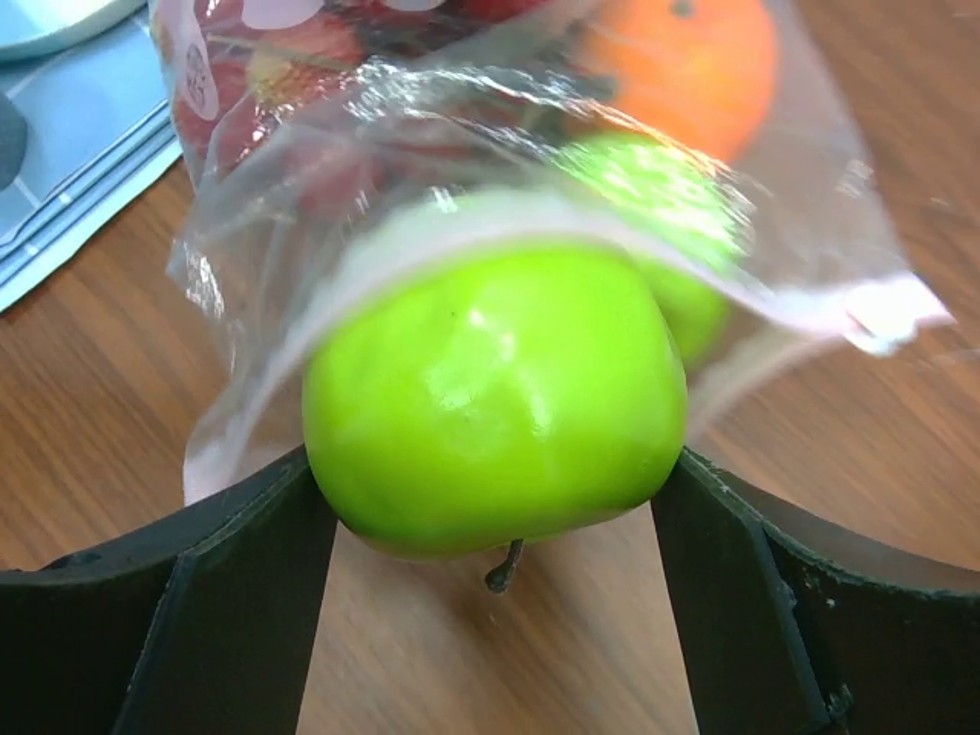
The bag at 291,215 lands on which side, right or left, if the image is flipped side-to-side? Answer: Right
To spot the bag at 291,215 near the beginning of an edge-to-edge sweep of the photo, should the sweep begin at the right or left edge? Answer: Left
